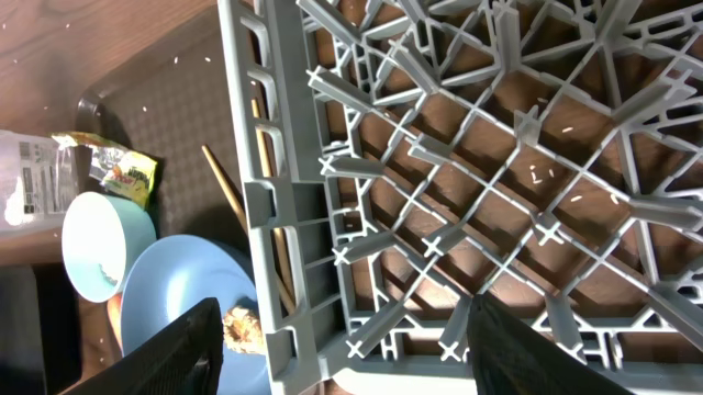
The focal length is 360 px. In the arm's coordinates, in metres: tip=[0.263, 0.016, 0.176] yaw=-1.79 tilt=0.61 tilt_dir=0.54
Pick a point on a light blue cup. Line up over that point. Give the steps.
Light blue cup: at (108, 234)
Going straight down, the gripper lands at: (458, 243)
Offset right in the image ≈ -0.401 m
Offset up in the image ≈ -0.013 m, after correcting for the viewing angle (in raw pixels, the point is above the landing spot)
Image right, in the arm's axes = (cos(yaw), sin(yaw)) = (cos(-1.79), sin(-1.79)) = (-0.217, -0.976)
Image up, in the arm's axes = (-sin(yaw), cos(yaw)) = (0.976, -0.217)
Move = offset right × image right + offset up × image up = -0.401 × (-0.217, -0.976) + (-0.013) × (0.976, -0.217) = (0.074, 0.394) m
Goal = tip + move = (0.263, 0.016) + (0.074, 0.394) = (0.337, 0.410) m
Length of the move = √(0.074² + 0.394²) = 0.401 m
Already lined up (within 0.02 m)? 0.401 ≥ 0.02, so no
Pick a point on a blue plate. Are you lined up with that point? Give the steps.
Blue plate: at (187, 270)
Going straight down, the gripper lands at: (458, 243)
Offset right in the image ≈ -0.266 m
Offset up in the image ≈ -0.043 m
Image right, in the arm's axes = (cos(yaw), sin(yaw)) = (cos(-1.79), sin(-1.79)) = (-0.217, -0.976)
Image up, in the arm's axes = (-sin(yaw), cos(yaw)) = (0.976, -0.217)
Move = offset right × image right + offset up × image up = -0.266 × (-0.217, -0.976) + (-0.043) × (0.976, -0.217) = (0.016, 0.269) m
Goal = tip + move = (0.263, 0.016) + (0.016, 0.269) = (0.279, 0.285) m
Length of the move = √(0.016² + 0.269²) = 0.269 m
Lined up (within 0.02 m)? 0.269 ≥ 0.02, so no
